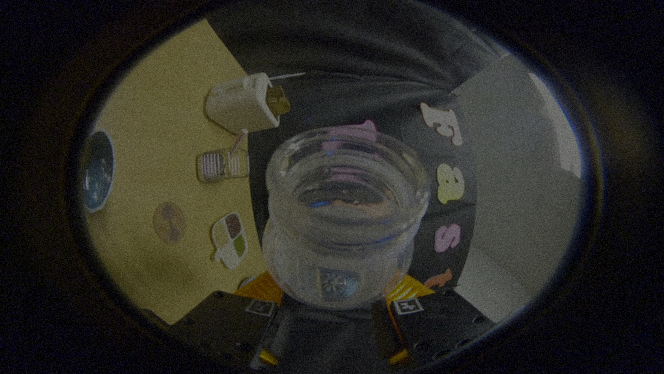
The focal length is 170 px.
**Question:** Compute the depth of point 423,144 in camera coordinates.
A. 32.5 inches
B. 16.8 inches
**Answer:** A

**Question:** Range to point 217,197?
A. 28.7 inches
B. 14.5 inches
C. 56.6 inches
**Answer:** B

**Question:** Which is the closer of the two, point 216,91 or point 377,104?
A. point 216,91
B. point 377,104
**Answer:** A

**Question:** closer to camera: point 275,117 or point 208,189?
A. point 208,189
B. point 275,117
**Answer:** A

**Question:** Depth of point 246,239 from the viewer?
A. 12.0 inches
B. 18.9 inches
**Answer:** B

